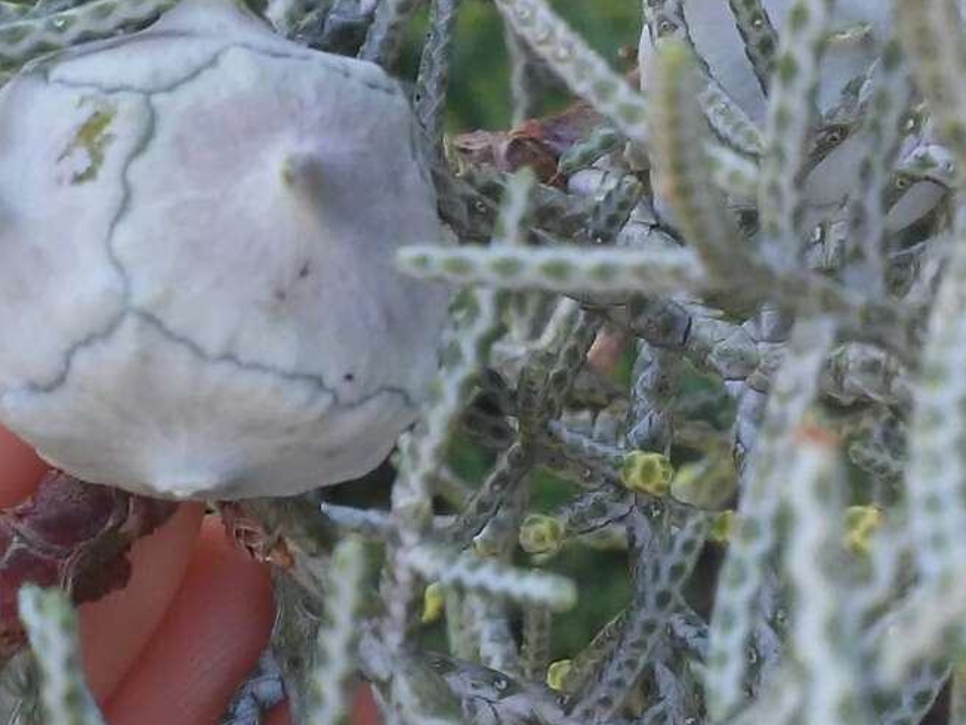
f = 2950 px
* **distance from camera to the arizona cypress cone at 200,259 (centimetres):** 14.1
